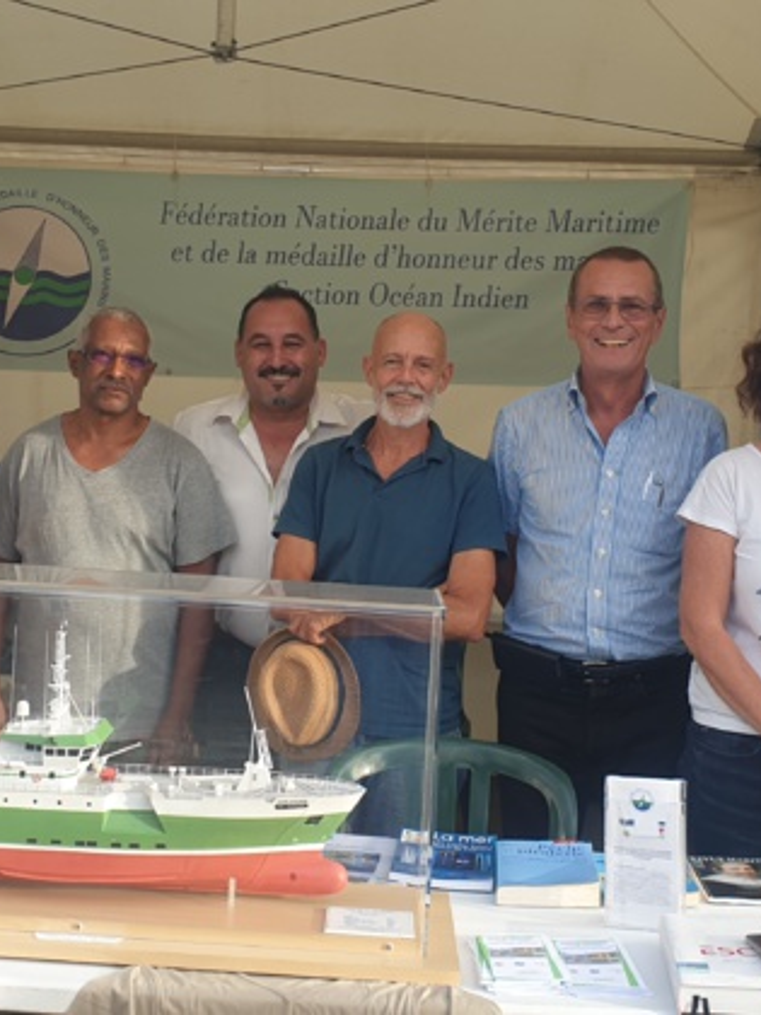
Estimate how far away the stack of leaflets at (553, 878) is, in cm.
263.5
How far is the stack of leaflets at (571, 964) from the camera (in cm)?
231.2
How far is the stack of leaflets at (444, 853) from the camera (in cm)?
274.8
